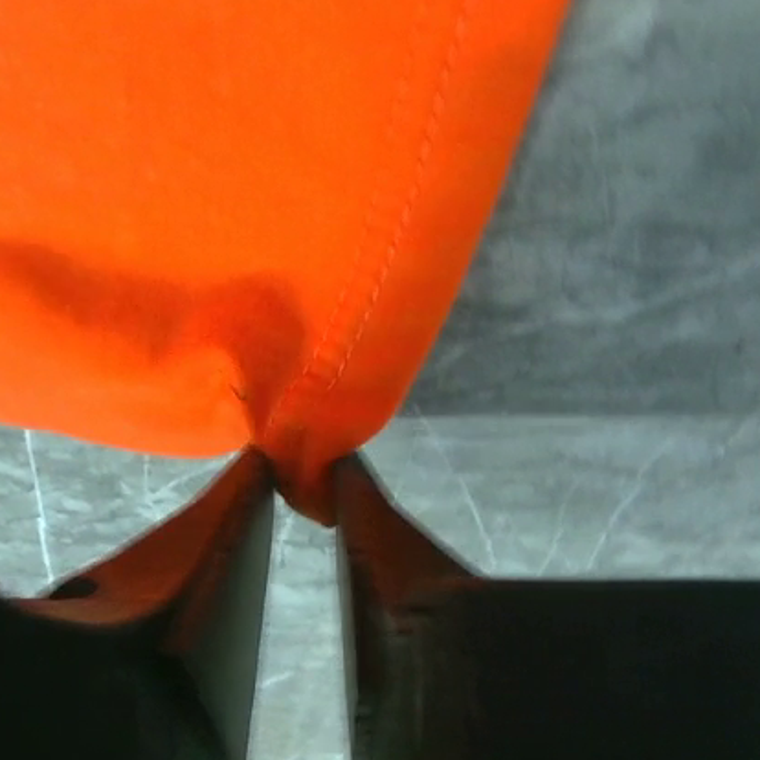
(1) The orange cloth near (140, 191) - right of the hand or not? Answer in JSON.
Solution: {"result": false}
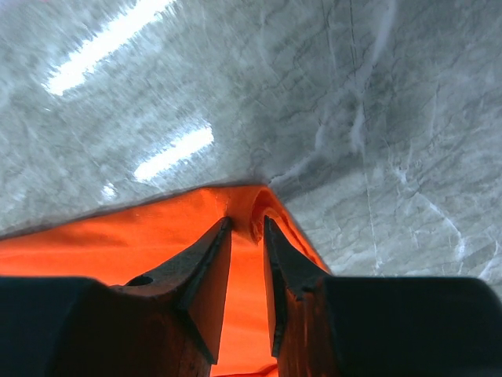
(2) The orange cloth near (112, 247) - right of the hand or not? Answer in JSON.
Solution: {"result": false}
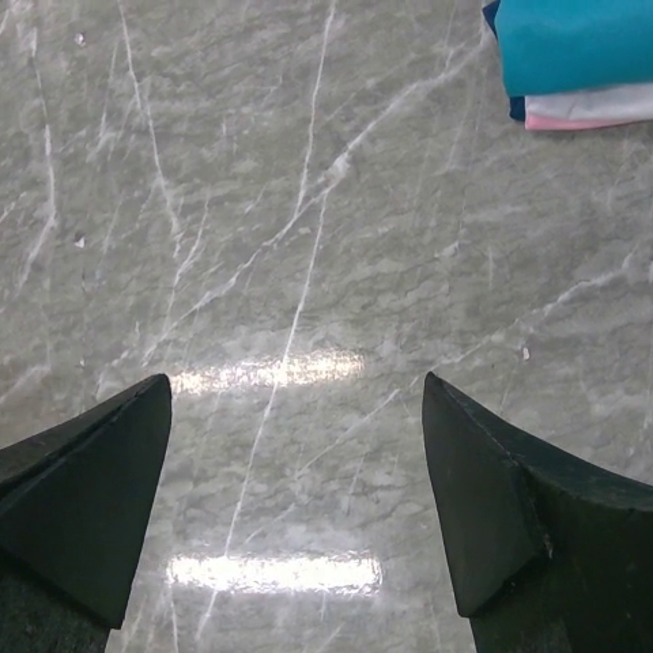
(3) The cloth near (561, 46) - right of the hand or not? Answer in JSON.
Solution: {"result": true}
